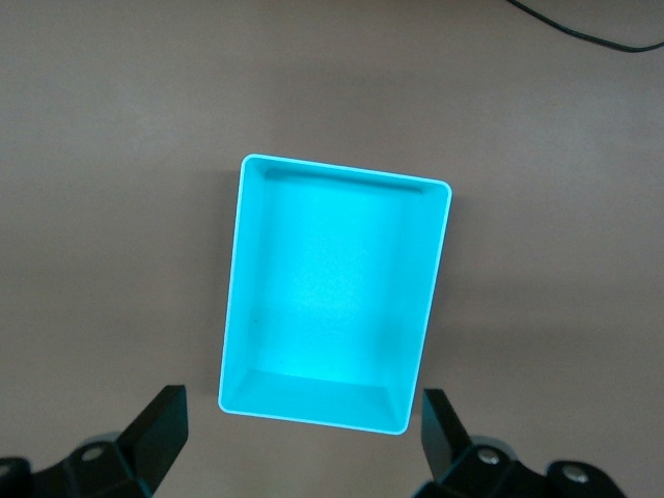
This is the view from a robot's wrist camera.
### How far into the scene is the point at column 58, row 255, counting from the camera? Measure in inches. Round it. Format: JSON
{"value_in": 22}

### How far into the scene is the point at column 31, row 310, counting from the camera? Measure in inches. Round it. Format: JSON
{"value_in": 23}

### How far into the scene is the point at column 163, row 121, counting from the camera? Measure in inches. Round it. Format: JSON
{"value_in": 21}

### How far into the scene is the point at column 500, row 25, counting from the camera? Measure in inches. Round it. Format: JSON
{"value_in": 20}

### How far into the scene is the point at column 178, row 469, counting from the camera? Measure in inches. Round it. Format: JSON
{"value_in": 24}

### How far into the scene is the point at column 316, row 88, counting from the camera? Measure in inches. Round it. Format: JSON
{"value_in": 21}

